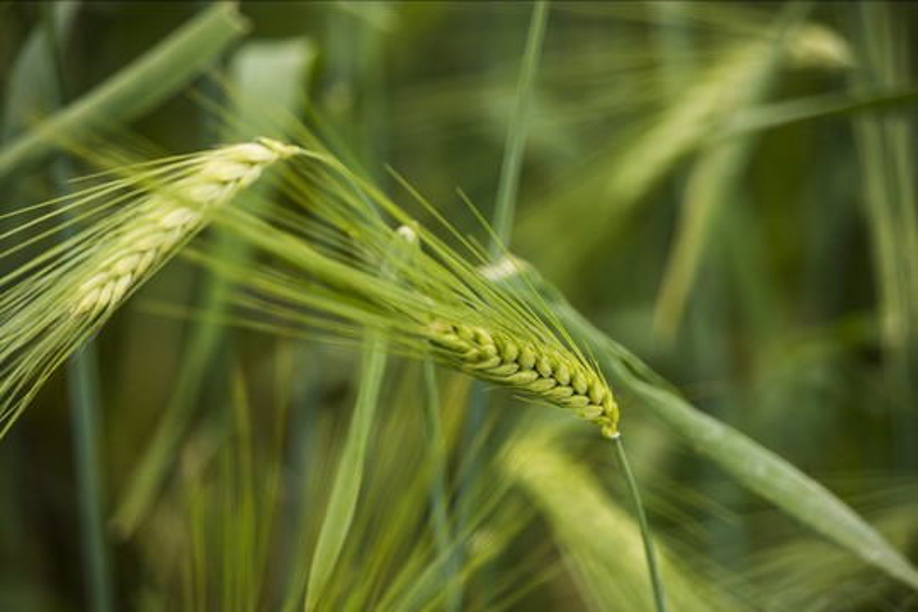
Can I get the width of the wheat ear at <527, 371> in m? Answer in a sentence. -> I'd put it at 0.014 metres.
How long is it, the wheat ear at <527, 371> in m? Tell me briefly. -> 0.060 metres, roughly.
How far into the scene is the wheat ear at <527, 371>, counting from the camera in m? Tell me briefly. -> Close to 0.362 metres.
